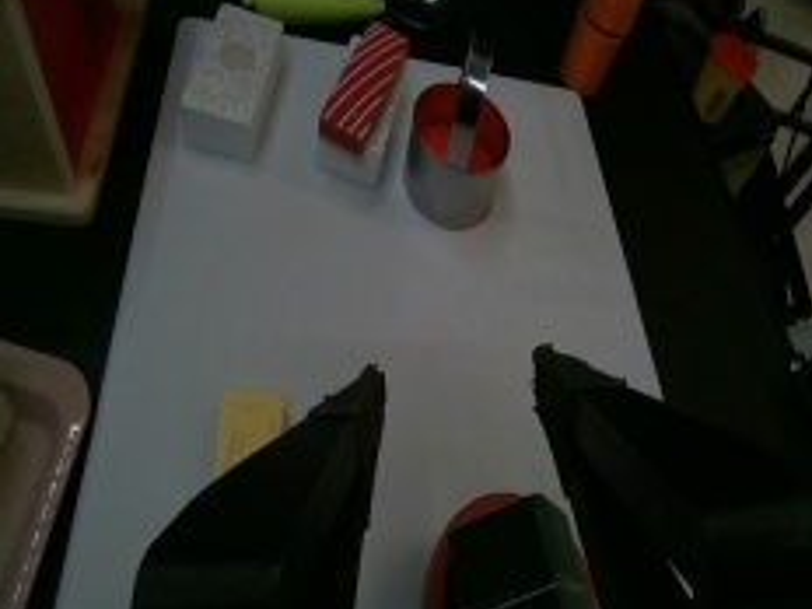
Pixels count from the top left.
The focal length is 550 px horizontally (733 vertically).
1. Estimate the red striped block's real width, not how big it looks in the image. I need it in cm. Number only.
2.8
